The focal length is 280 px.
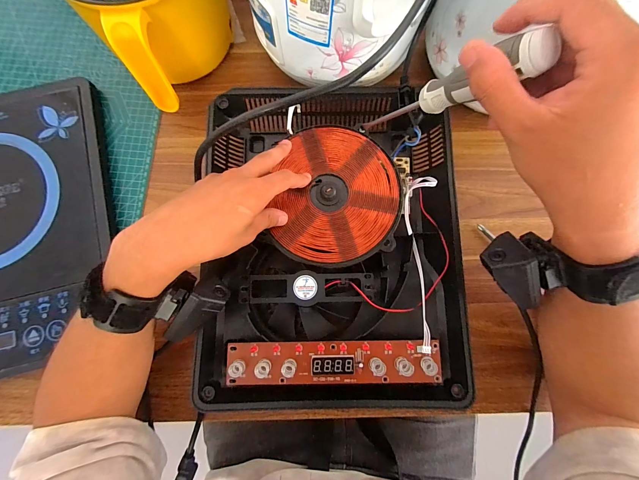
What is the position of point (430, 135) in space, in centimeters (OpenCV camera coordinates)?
(13.4, -12.6, 34.0)

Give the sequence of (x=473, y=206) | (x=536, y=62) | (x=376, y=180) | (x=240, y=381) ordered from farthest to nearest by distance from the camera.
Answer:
(x=473, y=206)
(x=376, y=180)
(x=240, y=381)
(x=536, y=62)

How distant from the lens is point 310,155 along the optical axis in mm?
315

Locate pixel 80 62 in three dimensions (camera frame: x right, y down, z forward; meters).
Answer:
(-0.329, -0.244, 0.387)

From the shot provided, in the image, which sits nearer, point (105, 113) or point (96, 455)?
point (96, 455)

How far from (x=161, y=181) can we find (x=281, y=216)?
0.628 ft

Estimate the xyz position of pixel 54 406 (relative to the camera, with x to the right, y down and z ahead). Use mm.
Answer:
(-221, 138, 235)

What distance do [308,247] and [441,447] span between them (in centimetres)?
41.5

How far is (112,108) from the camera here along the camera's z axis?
14.67 inches

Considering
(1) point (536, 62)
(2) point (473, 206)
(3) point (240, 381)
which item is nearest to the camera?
(1) point (536, 62)

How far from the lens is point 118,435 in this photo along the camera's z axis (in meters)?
0.244

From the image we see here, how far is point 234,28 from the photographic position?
0.394 meters

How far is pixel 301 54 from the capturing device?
1.010 ft

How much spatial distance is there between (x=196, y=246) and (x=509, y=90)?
21.8 centimetres

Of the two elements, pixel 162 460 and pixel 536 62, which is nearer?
pixel 536 62

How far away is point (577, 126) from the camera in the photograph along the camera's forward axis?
0.142 meters

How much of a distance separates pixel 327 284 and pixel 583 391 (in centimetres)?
24.1

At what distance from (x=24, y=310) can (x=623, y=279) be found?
544 mm

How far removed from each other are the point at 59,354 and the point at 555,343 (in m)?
0.429

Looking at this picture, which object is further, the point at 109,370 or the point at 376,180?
the point at 376,180

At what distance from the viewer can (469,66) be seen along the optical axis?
0.161m

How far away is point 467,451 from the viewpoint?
18.27 inches

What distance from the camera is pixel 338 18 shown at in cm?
25.7
